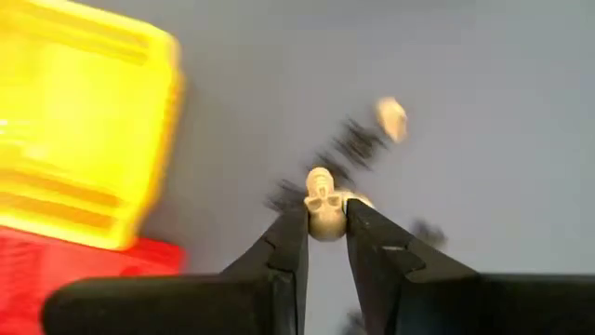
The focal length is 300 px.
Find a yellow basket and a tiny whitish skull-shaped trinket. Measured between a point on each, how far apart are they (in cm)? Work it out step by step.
Yellow basket: pixel (91, 78), depth: about 20.2 cm
Tiny whitish skull-shaped trinket: pixel (323, 201), depth: about 10.0 cm
Gap across the image: about 16.4 cm
Depth gap = 20.2 - 10.0 = 10.2 cm
Distance = sqrt(gap across the image^2 + depth gap^2) = sqrt(16.4^2 + 10.2^2) = 19.3 cm
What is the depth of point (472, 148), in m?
0.212
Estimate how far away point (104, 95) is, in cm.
20.3
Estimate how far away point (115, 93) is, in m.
0.203
